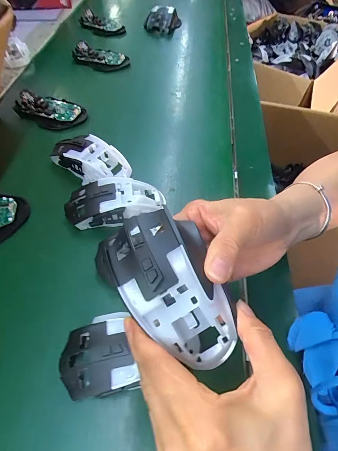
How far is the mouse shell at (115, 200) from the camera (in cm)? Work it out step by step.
Edge pixels: (68, 221), (153, 186)
Physical size ≈ 10.9 cm
Size in pixels = √((153 − 68)² + (221 − 186)²) = 92 px
Focal length ≈ 270 px
Distance from the camera = focal length × physical size ÷ size in pixels = 270 × 10.9 ÷ 92 = 32.0 cm
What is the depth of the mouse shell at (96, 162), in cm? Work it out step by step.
Edge pixels: (53, 163), (121, 153)
Physical size ≈ 9.1 cm
Size in pixels = √((121 − 53)² + (163 − 153)²) = 69 px
Distance from the camera = focal length × physical size ÷ size in pixels = 270 × 9.1 ÷ 69 = 35.6 cm
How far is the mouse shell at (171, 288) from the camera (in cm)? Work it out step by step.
Edge pixels: (140, 214), (206, 370)
Physical size ≈ 12.0 cm
Size in pixels = √((206 − 140)² + (370 − 214)²) = 169 px
Distance from the camera = focal length × physical size ÷ size in pixels = 270 × 12.0 ÷ 169 = 19.2 cm
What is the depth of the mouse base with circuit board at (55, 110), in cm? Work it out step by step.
Edge pixels: (14, 104), (85, 121)
Physical size ≈ 11.8 cm
Size in pixels = √((85 − 14)² + (121 − 104)²) = 73 px
Distance from the camera = focal length × physical size ÷ size in pixels = 270 × 11.8 ÷ 73 = 43.6 cm
